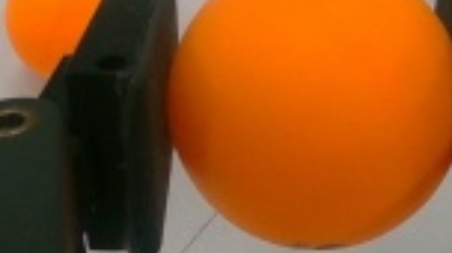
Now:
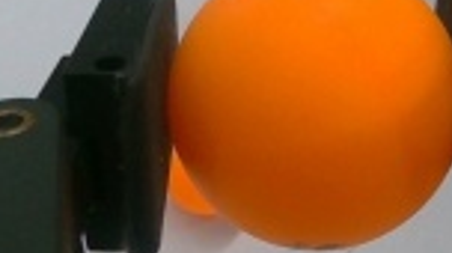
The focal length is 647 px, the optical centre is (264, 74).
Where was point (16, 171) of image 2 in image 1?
on the gripper
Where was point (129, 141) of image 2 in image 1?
on the gripper
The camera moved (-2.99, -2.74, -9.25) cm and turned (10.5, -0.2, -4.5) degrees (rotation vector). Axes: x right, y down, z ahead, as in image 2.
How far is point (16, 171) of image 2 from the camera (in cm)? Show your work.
Same point in image 1: it moves with the camera, so can't triangulate
Depth by eye ≈ 6.8 cm
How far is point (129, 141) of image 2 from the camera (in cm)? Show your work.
Same point in image 1: it moves with the camera, so can't triangulate
Depth by eye ≈ 8.2 cm
